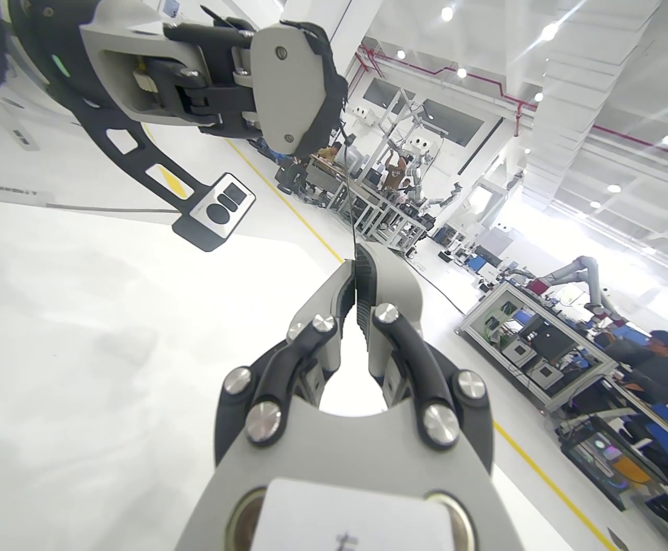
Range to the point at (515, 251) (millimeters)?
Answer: Approximately 5973 mm.
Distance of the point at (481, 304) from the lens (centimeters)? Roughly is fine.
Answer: Approximately 305 cm.
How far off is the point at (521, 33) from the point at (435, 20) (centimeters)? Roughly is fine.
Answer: Approximately 211 cm.
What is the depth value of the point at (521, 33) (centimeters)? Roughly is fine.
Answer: Approximately 368 cm.
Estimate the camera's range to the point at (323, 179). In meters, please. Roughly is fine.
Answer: Approximately 4.18 m.
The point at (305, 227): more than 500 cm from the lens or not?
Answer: No.
